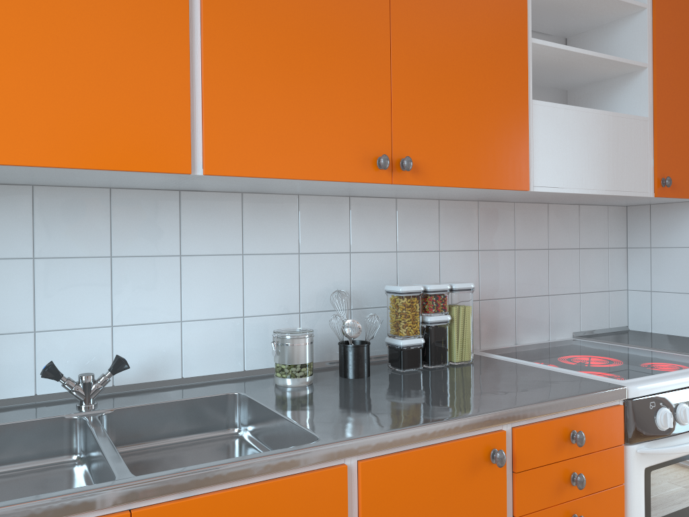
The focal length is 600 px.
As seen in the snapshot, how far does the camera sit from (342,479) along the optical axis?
1166 mm

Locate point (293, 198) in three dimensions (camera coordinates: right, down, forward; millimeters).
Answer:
(-103, -165, 1859)

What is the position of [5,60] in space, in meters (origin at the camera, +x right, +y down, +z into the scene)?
(-0.63, -0.37, 1.16)

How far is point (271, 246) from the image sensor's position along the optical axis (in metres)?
1.82

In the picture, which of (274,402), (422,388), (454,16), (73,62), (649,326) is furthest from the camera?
(649,326)

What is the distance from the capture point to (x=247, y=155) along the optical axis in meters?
1.40

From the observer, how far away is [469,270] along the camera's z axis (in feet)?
7.23

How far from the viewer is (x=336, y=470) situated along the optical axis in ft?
3.80

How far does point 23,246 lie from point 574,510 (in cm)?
153

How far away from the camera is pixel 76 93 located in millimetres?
1223

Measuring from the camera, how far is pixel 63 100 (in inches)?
47.7

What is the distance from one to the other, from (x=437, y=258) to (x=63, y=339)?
1.25 meters

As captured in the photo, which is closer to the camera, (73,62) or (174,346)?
(73,62)

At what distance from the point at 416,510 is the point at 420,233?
105 cm

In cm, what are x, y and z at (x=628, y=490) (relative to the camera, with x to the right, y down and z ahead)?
(81, 64, 160)

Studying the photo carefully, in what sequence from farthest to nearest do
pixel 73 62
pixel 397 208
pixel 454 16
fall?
pixel 397 208, pixel 454 16, pixel 73 62

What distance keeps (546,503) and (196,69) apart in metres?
1.32

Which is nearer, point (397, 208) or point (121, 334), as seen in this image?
point (121, 334)

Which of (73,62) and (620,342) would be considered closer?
(73,62)

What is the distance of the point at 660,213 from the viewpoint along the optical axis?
98.8 inches

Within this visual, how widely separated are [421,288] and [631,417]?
66 centimetres

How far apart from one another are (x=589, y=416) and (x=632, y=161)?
1036 mm

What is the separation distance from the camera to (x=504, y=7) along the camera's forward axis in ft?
5.91
